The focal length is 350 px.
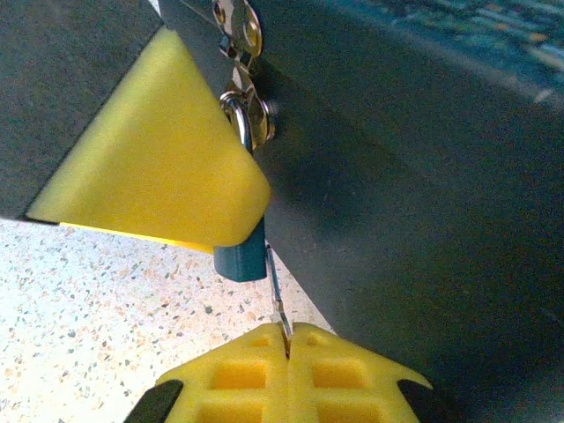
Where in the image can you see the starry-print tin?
[423, 176]

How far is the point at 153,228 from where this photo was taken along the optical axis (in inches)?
2.51

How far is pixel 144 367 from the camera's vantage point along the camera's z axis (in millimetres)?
147

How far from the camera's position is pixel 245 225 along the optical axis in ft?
0.266

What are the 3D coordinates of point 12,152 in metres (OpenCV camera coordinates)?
(-0.038, -0.009, 0.048)

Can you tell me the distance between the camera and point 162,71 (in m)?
0.055

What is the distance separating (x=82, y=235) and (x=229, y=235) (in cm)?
16.0

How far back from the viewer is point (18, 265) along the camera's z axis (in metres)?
0.198

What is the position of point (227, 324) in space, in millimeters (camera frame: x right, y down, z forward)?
(-24, 47, 149)

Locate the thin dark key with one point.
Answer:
(278, 304)

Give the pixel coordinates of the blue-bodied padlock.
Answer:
(240, 261)

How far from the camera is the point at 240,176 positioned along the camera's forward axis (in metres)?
0.075

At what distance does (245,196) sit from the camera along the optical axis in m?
0.077

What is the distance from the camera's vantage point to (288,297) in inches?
5.88

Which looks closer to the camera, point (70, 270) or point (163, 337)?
point (163, 337)

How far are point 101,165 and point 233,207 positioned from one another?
1.13 inches

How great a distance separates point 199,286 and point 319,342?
0.095m

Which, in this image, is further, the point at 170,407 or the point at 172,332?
the point at 172,332

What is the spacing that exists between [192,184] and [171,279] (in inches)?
4.51

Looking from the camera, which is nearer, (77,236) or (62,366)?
(62,366)
